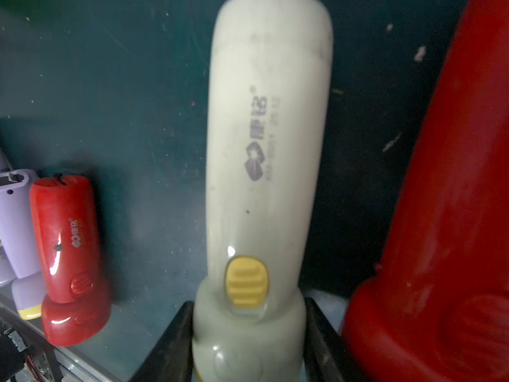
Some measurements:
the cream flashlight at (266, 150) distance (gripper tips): 7.1 cm
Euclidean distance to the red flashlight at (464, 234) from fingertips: 7.9 cm
